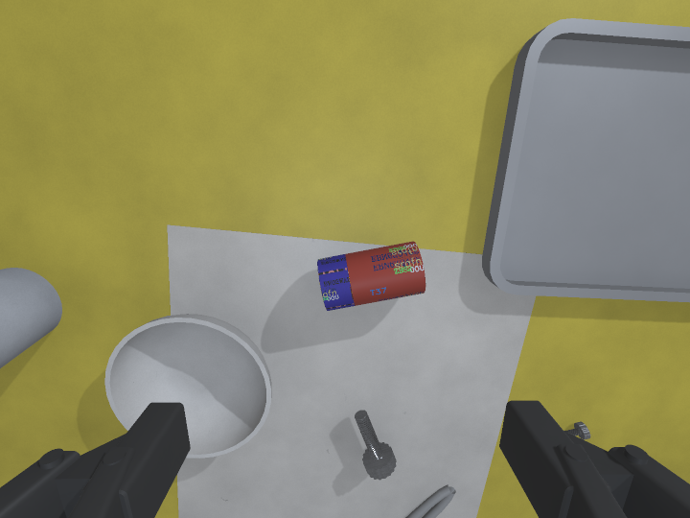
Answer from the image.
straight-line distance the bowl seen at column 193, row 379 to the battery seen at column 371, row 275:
15.3 cm.
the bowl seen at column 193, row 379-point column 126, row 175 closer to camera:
Point column 126, row 175.
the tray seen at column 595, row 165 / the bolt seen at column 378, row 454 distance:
24.4 cm.
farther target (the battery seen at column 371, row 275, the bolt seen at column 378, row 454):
The bolt.
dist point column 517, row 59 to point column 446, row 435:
26.4 cm.
